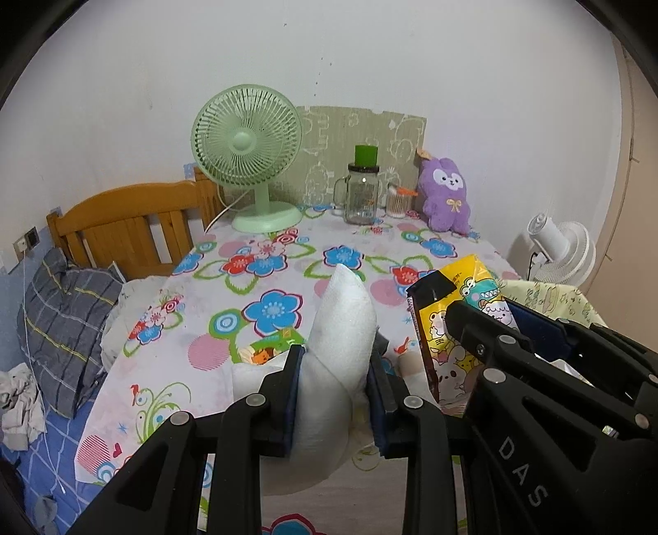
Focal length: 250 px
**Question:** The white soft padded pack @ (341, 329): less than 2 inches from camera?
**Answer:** no

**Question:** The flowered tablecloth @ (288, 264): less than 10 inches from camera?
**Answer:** no

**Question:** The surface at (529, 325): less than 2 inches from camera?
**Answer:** no

